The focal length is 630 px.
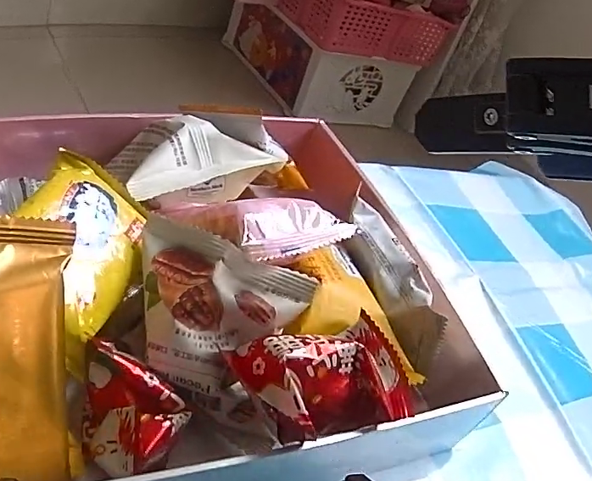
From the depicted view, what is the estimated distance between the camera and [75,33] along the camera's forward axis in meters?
1.140

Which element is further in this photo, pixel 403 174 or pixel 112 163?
pixel 403 174

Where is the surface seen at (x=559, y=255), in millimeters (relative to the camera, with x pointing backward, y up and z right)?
(-463, -6, 205)

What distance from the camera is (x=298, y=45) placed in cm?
110.0

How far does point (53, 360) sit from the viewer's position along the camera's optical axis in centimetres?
18.6

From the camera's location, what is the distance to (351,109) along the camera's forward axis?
1175 mm

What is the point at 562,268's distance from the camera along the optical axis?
17.77 inches

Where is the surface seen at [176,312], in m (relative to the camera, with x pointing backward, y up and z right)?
(-0.219, -0.025, -0.042)

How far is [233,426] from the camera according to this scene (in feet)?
0.695

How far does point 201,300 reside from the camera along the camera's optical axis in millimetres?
221

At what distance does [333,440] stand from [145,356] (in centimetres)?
7.3

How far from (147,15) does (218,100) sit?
0.304m

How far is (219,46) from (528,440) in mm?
1143

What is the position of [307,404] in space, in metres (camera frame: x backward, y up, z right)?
(-0.209, -0.055, 0.005)

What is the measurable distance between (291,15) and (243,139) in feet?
2.813

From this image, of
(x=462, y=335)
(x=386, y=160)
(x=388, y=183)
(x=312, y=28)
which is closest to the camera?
(x=462, y=335)

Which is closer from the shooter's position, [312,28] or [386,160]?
[312,28]

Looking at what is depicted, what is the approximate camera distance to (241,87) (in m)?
1.177

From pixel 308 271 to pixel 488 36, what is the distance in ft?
3.321

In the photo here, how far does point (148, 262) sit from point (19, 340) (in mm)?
66

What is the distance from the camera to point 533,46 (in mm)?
1091

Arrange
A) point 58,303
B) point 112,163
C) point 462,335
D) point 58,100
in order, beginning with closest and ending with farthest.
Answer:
point 58,303 → point 462,335 → point 112,163 → point 58,100
